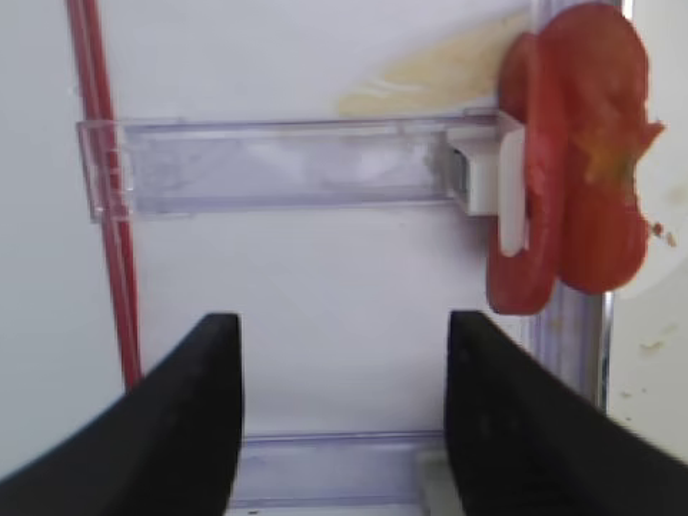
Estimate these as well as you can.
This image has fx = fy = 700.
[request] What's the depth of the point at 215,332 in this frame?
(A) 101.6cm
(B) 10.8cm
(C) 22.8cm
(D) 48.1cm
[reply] B
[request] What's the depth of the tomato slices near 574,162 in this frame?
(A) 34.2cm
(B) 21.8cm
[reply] B
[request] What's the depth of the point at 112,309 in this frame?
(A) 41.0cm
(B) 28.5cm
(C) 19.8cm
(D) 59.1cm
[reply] B
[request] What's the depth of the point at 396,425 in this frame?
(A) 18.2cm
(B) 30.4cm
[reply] B
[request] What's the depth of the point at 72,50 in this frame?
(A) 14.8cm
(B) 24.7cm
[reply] B
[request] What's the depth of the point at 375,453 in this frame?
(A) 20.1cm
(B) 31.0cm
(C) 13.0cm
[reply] B
